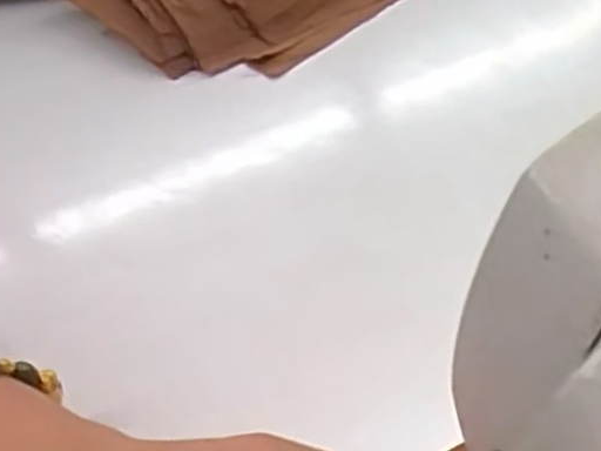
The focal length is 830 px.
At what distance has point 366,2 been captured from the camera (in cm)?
54.3

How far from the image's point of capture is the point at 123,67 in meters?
0.508

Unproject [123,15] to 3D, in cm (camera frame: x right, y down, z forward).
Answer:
(-10.2, -12.4, 51.6)

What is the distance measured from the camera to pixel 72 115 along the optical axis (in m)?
0.527

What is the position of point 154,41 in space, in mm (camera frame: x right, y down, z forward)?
(-83, -107, 506)

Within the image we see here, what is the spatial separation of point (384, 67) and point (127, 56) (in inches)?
6.25

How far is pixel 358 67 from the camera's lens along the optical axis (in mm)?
533

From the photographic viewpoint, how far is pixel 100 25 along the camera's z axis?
0.527 m

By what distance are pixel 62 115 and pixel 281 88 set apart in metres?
0.132

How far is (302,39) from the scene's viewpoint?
0.520 metres

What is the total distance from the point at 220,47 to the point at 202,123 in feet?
0.176

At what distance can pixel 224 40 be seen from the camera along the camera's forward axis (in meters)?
0.505

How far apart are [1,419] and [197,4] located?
29.1cm

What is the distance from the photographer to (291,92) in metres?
0.518

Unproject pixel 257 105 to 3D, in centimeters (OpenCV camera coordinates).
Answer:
(-2.5, -7.4, 52.5)

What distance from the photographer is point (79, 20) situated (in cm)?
53.2
